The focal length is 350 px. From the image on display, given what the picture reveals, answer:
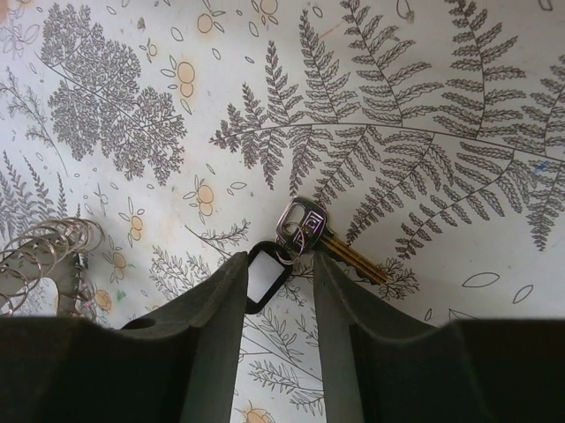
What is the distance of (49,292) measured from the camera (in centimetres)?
28.8

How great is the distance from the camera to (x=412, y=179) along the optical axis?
5.04 inches

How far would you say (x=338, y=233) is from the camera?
0.148 metres

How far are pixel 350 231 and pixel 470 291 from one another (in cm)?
5.0

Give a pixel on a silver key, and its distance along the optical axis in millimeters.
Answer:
(308, 227), 153 millimeters

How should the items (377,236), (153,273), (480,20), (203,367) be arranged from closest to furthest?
(203,367), (480,20), (377,236), (153,273)

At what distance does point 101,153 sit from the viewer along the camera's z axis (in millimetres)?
212

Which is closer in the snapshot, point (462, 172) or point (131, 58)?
point (462, 172)

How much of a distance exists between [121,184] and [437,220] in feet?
0.579

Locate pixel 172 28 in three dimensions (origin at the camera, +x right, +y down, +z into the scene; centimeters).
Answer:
(-5.3, -8.9, 16.4)

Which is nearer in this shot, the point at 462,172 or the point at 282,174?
the point at 462,172

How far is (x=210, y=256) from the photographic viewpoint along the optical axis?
7.37 inches

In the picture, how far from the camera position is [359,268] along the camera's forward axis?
0.480ft

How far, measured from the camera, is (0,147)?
27.1 cm

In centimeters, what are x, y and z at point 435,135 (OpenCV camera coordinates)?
(5.3, -2.8, 12.1)

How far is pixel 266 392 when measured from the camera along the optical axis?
0.628 ft

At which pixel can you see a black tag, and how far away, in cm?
(265, 278), 17.3 cm

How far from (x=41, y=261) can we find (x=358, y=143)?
17.2 centimetres

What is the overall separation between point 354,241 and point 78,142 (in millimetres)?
188
